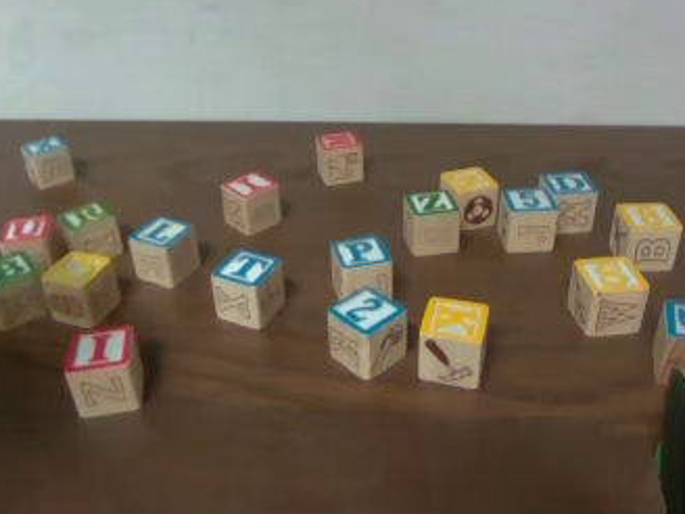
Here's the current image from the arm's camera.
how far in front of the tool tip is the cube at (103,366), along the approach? 0.189 metres
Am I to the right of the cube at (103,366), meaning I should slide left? yes
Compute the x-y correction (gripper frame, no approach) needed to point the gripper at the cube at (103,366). 0.101 metres to the left and 0.119 metres down
